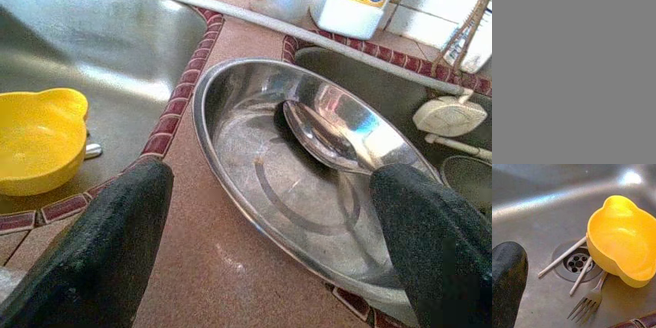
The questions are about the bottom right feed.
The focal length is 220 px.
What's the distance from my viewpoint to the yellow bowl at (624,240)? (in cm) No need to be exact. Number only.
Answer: 29
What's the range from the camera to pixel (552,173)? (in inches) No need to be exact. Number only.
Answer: 15
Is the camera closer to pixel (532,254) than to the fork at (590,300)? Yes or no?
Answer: no
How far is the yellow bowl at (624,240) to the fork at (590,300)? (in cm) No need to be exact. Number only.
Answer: 9
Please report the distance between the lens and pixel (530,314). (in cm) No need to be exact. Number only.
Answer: 28
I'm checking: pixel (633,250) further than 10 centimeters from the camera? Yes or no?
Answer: yes
